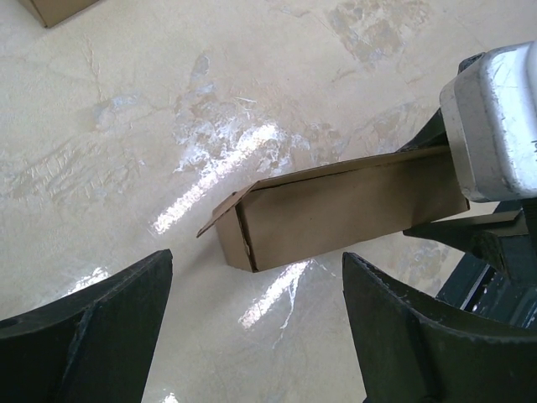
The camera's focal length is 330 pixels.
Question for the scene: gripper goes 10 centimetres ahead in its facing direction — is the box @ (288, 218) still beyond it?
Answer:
No
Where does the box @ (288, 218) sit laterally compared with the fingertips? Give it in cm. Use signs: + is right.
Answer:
1.7
